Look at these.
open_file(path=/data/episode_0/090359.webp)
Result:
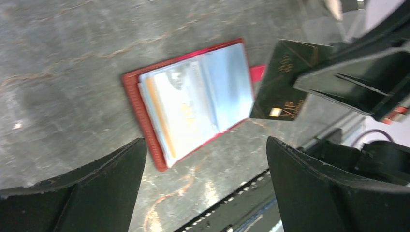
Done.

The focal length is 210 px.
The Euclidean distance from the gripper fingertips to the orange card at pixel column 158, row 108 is 7.1 cm.
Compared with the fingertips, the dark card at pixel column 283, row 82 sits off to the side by 7.2 cm right.
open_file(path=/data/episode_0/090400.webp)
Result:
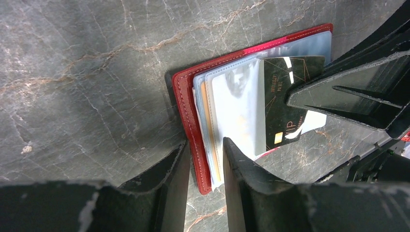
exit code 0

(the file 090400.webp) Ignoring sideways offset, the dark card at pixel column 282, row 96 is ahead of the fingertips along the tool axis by 4.1 cm.
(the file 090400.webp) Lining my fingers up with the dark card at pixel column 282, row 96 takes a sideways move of 6.3 cm right.
